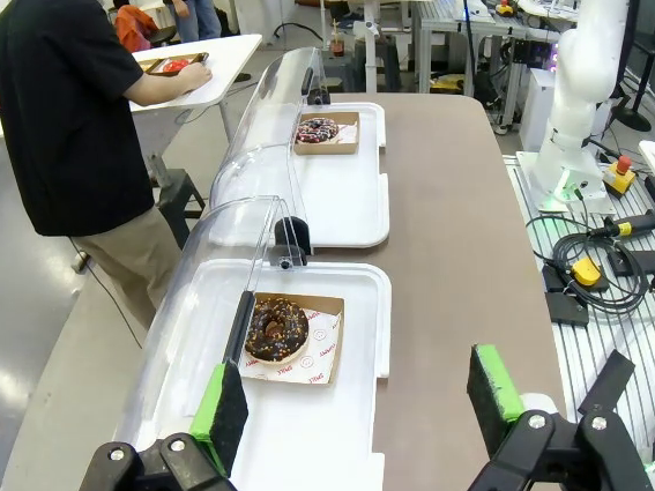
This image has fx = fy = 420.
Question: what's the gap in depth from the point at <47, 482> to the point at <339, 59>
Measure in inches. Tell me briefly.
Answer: By about 56.7 inches.

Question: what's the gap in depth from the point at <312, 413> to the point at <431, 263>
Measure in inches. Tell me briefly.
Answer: By about 6.2 inches.

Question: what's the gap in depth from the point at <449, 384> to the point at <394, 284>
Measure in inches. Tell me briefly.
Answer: By about 4.5 inches.

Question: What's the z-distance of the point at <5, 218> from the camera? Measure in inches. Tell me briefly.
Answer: About 88.6 inches from the camera.

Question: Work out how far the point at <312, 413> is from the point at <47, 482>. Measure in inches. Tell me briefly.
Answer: Close to 57.6 inches.

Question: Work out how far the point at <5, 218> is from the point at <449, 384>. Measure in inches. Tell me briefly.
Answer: Best guess: 116.1 inches.

